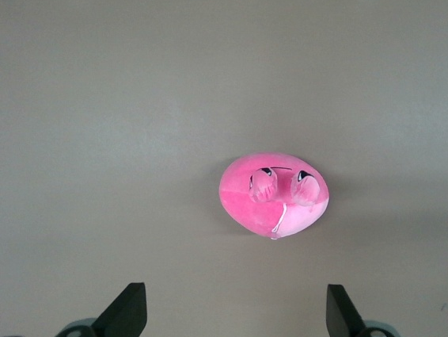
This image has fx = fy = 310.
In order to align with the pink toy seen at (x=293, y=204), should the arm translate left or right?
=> Hmm, right.
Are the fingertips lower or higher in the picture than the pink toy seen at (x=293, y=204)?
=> The fingertips are lower in the picture.
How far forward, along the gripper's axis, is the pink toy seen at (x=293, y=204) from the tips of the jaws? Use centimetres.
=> Roughly 31.9 centimetres ahead of the tips.
